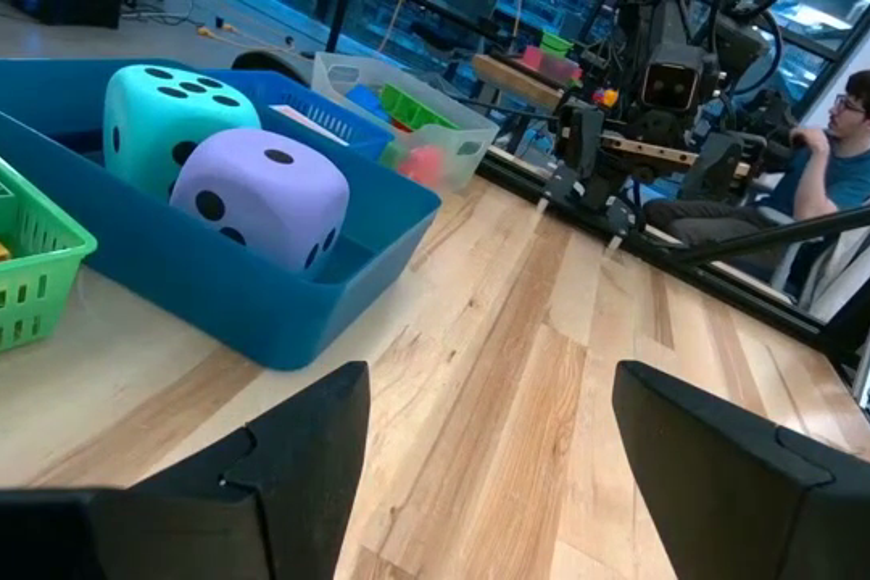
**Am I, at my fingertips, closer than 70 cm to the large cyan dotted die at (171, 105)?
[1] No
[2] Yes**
2

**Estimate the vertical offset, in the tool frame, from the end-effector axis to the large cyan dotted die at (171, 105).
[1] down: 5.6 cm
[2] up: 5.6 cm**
2

